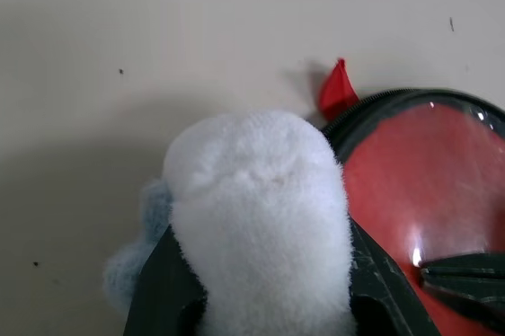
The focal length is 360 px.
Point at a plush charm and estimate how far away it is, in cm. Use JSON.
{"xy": [260, 221], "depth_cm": 6.4}
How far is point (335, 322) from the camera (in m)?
0.063
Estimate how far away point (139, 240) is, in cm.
10.1
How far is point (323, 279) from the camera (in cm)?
6.4
